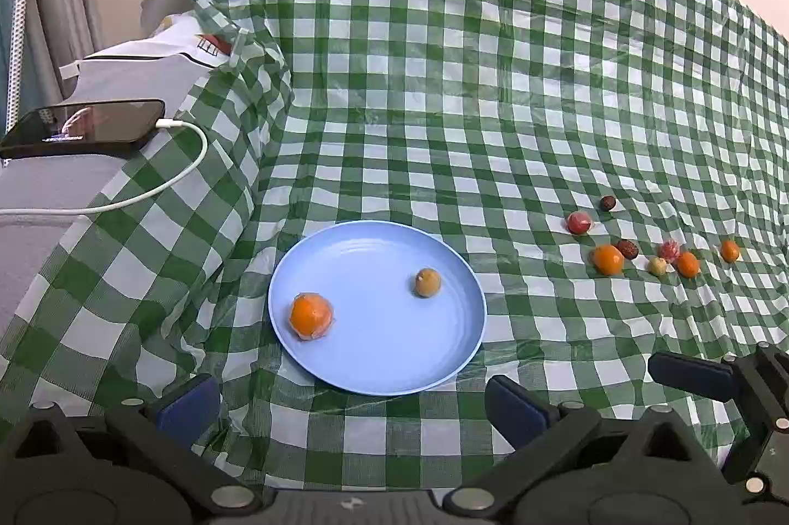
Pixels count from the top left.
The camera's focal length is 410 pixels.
In a selfie-style mirrored version of this photo, is the phone on the left side?
No
If the camera wanted to lean toward the phone, which way would it lean, left or right?
Left
